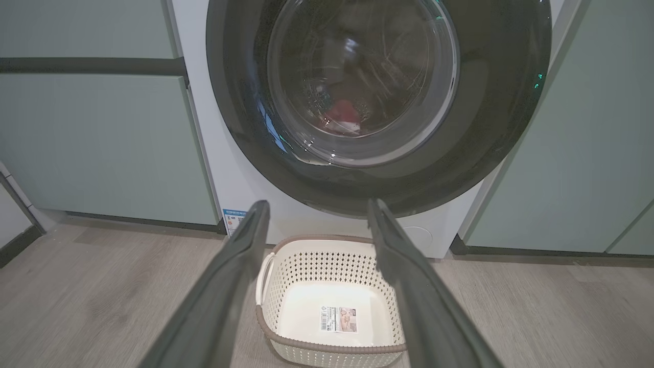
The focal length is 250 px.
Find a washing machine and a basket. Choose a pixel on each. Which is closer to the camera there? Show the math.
Washing machine: at (366, 96), depth: about 47.2 cm
Basket: at (325, 293), depth: about 61.2 cm
Compare the depths: 47.2 < 61.2
Answer: washing machine
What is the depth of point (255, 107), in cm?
46.1
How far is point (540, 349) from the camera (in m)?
0.52
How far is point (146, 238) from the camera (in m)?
0.77
